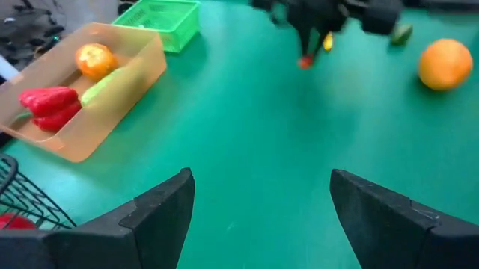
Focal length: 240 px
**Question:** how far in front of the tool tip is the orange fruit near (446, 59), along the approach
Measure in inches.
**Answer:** Projected onto the approach axis, the distance from the fingertips to the orange fruit near (446, 59) comes to 9.2 in.

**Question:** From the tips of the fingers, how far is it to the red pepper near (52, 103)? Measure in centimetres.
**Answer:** From the fingertips, the distance to the red pepper near (52, 103) comes to 39.7 cm.

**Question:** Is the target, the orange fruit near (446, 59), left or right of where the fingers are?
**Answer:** The orange fruit near (446, 59) lies to the gripper's right.

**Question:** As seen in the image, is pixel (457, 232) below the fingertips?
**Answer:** Yes.

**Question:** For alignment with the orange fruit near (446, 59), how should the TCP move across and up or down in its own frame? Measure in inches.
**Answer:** To center the orange fruit near (446, 59) on the tool axis, the gripper moves 10.1 in right and 1.7 in up.

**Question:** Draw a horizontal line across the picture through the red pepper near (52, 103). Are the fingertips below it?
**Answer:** Yes.

